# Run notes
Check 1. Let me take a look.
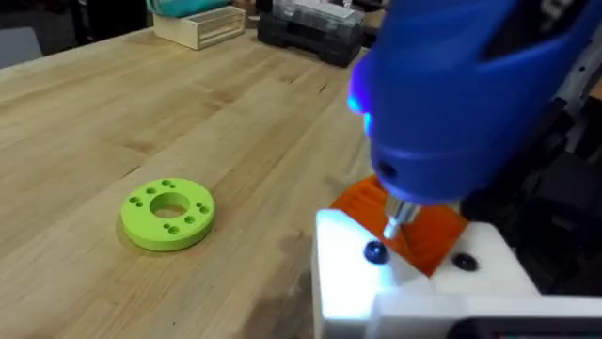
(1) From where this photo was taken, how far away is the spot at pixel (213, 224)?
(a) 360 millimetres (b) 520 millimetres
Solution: a
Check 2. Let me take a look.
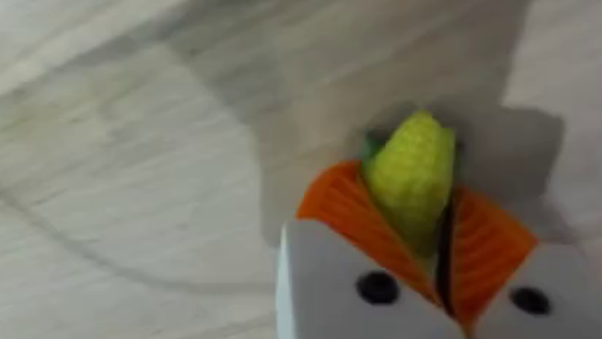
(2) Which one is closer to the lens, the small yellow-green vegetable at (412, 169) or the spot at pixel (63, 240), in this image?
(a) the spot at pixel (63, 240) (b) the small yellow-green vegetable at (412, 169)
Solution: b
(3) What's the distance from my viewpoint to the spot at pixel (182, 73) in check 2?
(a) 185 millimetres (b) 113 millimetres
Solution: a
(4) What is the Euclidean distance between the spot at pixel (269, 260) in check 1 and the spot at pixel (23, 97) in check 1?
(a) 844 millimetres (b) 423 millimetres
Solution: b
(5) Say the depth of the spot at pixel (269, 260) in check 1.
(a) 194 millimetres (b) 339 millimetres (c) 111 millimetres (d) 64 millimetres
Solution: b
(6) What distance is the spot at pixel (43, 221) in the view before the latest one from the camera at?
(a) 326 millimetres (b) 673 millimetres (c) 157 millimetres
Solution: a
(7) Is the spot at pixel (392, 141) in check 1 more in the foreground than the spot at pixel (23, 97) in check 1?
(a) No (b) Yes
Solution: b
